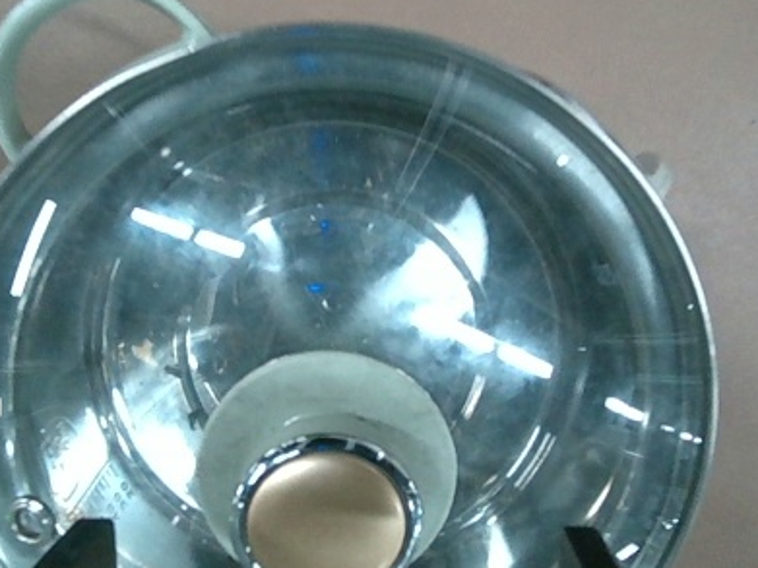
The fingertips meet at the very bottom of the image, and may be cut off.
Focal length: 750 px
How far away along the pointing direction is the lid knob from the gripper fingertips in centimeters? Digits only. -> 0.7
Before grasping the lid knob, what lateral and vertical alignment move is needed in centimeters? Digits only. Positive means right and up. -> [-0.3, 0.7]
